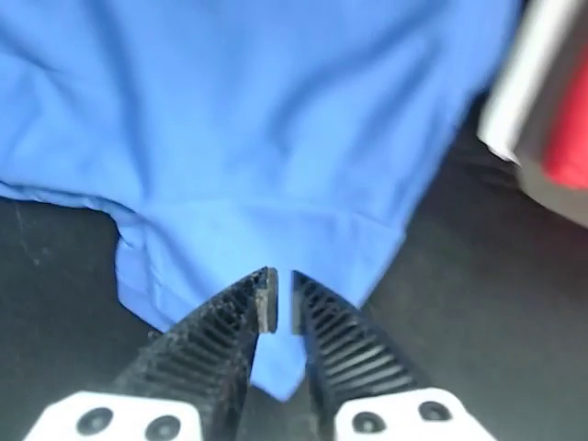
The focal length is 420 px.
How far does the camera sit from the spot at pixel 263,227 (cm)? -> 22.2 cm from the camera.
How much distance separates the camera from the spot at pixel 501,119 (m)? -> The depth is 0.187 m.
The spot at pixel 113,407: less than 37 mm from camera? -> No
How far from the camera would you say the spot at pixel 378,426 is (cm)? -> Close to 7.5 cm.
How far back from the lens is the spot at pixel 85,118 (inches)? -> 8.2 in, roughly.
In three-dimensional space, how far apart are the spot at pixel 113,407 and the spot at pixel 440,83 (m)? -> 0.200 m or so.
